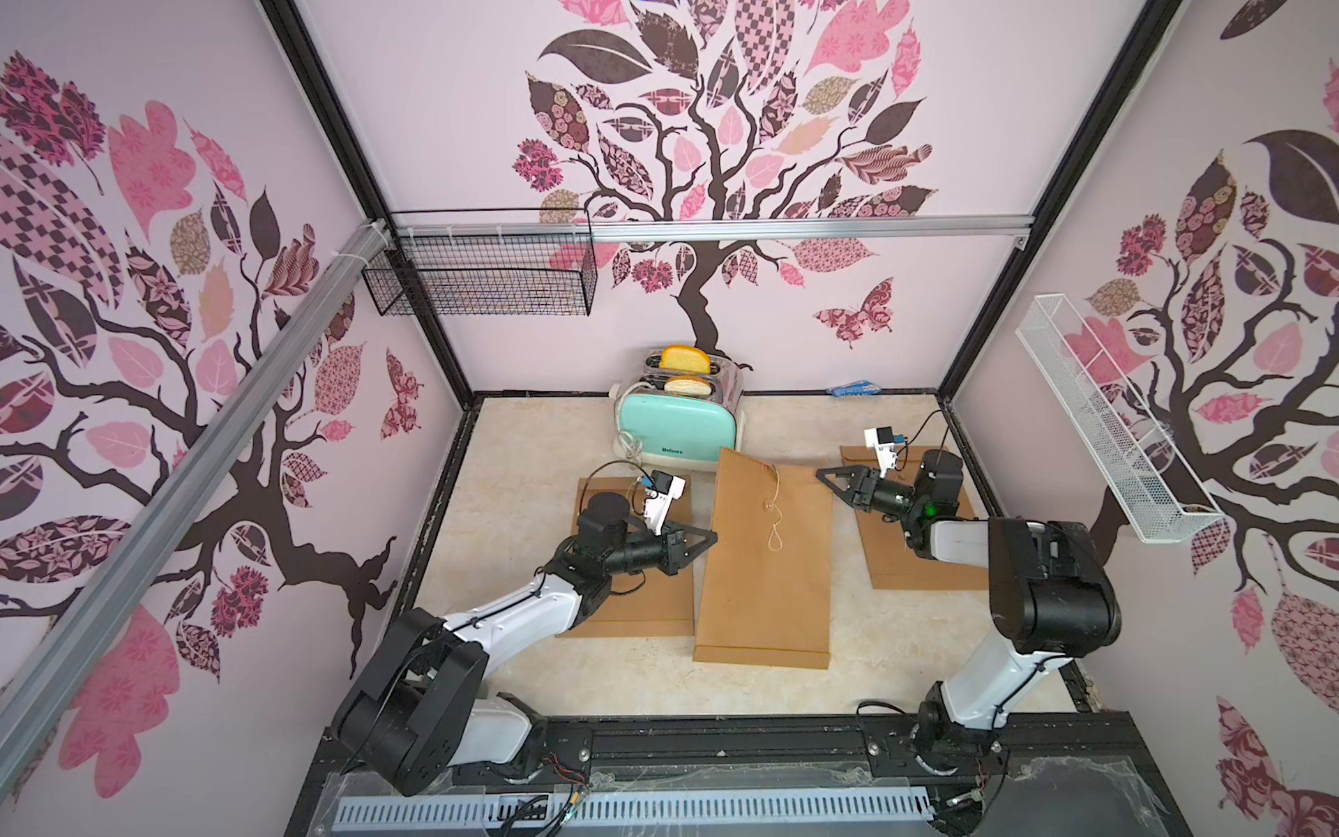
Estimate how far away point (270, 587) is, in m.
0.685
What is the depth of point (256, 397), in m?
0.627
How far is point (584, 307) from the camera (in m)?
0.872
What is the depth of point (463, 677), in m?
0.429
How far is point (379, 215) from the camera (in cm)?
88.7
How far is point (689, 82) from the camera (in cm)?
77.8
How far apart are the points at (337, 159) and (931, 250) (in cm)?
107.0
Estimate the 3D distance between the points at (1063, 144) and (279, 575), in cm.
139.1
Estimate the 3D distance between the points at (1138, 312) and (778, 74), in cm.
64.5
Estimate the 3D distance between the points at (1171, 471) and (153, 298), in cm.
126.5
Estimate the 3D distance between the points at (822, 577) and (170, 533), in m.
0.861
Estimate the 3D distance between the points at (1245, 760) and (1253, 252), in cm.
61.8
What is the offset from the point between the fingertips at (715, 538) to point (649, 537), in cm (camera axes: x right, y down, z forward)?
-10.0, -1.4, -6.0
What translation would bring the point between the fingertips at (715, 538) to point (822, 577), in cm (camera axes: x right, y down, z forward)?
19.1, 8.3, 8.3
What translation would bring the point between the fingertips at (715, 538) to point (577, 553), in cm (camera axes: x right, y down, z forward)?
-19.4, -0.2, -11.3
